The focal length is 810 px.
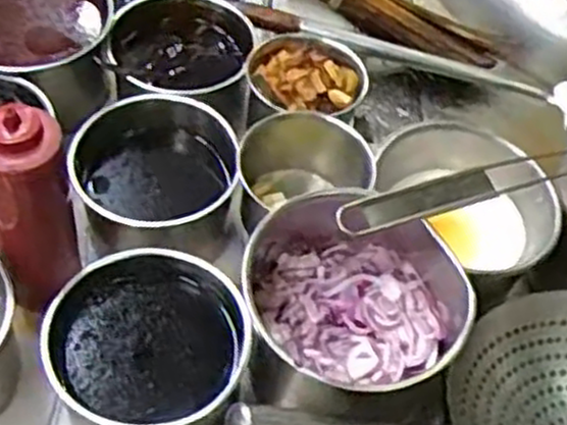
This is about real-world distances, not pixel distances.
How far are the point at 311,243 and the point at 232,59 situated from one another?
0.879 ft

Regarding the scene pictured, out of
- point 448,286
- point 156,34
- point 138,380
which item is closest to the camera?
point 138,380

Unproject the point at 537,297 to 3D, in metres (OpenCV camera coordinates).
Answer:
(0.233, 0.077, 0.757)

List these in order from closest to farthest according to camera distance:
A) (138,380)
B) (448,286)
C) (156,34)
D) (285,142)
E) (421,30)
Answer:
(138,380) → (448,286) → (285,142) → (156,34) → (421,30)

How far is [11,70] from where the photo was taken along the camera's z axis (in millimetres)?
801

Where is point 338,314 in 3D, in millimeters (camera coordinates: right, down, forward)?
(46, 86, 689)

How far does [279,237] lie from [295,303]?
61 millimetres

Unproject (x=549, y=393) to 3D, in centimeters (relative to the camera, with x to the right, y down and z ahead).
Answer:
(23.6, 16.2, 74.0)

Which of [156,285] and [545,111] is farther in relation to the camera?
[545,111]

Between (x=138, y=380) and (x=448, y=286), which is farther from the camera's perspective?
(x=448, y=286)

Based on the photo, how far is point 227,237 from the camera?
0.81 m

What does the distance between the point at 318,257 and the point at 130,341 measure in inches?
6.94

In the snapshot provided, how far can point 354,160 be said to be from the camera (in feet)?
2.62

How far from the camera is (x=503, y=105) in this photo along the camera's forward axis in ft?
3.46

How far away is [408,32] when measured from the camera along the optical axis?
100.9 centimetres

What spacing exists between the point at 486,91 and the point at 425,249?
360 millimetres

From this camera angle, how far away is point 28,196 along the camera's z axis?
0.72 meters

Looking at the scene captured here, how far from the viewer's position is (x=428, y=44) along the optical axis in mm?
1001

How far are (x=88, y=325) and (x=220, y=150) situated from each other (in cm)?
25.8

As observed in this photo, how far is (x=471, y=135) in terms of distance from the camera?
2.680 ft

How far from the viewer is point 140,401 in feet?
2.05

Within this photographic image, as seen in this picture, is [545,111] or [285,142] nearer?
[285,142]

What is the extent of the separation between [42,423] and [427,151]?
0.44 m
